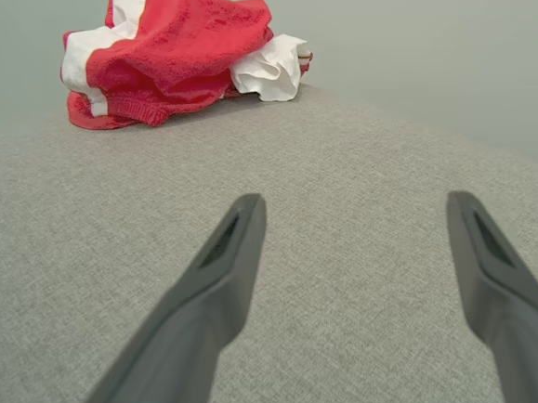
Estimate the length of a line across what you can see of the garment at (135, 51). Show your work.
Physical size ≈ 20.4 cm
Endpoints: (61, 78), (266, 4)
Size in pixels = √((266 − 61)² + (78 − 4)²) = 218 px
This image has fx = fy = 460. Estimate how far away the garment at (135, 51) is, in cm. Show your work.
Depth = focal length × physical size ÷ size in pixels = 460 × 20.4 ÷ 218 = 43.0 cm
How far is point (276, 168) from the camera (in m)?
0.344
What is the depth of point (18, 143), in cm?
39.3
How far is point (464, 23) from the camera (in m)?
0.683
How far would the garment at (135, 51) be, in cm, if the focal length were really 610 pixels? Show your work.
Depth = focal length × physical size ÷ size in pixels = 610 × 20.4 ÷ 218 = 57.1 cm
